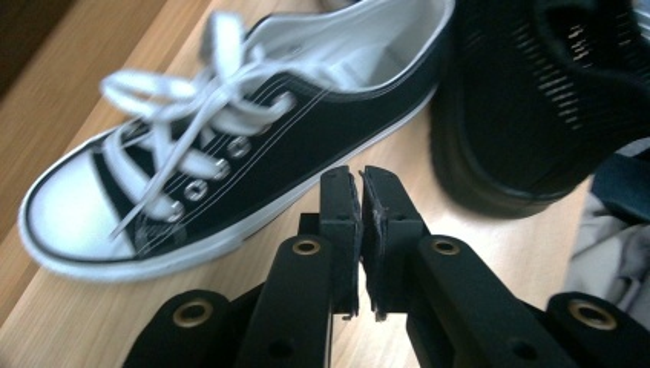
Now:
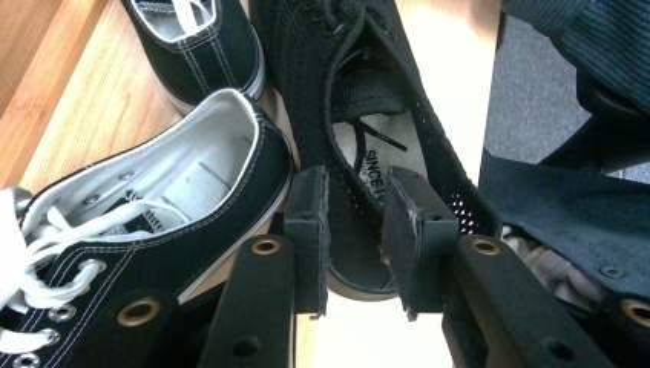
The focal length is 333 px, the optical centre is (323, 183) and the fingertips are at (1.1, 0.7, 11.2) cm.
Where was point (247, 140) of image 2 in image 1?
[393, 55]
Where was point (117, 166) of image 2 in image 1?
[302, 29]
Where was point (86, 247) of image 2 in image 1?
[288, 79]
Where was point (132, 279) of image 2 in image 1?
[299, 134]
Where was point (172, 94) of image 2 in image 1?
out of view
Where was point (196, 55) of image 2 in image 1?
out of view
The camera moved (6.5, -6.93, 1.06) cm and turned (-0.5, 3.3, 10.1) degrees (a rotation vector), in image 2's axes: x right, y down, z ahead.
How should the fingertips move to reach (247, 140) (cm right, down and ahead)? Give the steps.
In image 1: (393, 55)
Lens distortion: small
With the camera's turn undone = (393, 55) rotated by (0.5, -3.3, -10.1) degrees = (350, 44)
Shift in x = 350 - 247 = 103 px
Pixels from centre = 350 - 323 = 27 px
Depth = (focal length * move right - pixels from centre * move ahead) / shift = (333 * 6.5 - 27 * 1.06) / 103 = (2164.5 - 28.62) / 103 = 2135.88 / 103 = 20.7 cm
Right of the camera = (x - centre x) * depth / focal length = (247 - 323) * 20.7 / 333 = -4.7 cm
Down from the camera = (y - centre y) * depth / focal length = (140 - 183) * 20.7 / 333 = -2.7 cm
From the fingertips = (right, down, depth) - fingertips = (-4.7, -2.7, 20.7) - (1.1, 0.7, 11.2) = (-5.8, -3.4, 9.5) cm
Between the fingers? no
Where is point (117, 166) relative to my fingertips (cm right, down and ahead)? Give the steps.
In image 1: (302, 29)
Lens distortion: small
With the camera's turn undone = (302, 29) rotated by (0.5, -3.3, -10.1) degrees = (255, 32)
Shift in x = 255 - 117 = 138 px
Pixels from centre = 255 - 323 = -68 px
Depth = (focal length * move right - pixels from centre * move ahead) / shift = (333 * 6.5 - (-68) * 1.06) / 138 = (2164.5 - (-72.08)) / 138 = 2236.58 / 138 = 16.2 cm
Right of the camera = (x - centre x) * depth / focal length = (117 - 323) * 16.2 / 333 = -10.0 cm
Down from the camera = (y - centre y) * depth / focal length = (166 - 183) * 16.2 / 333 = -0.8 cm
From the fingertips = (right, down, depth) - fingertips = (-10.0, -0.8, 16.2) - (1.1, 0.7, 11.2) = (-11.1, -1.5, 5.0) cm
Between the fingers? no
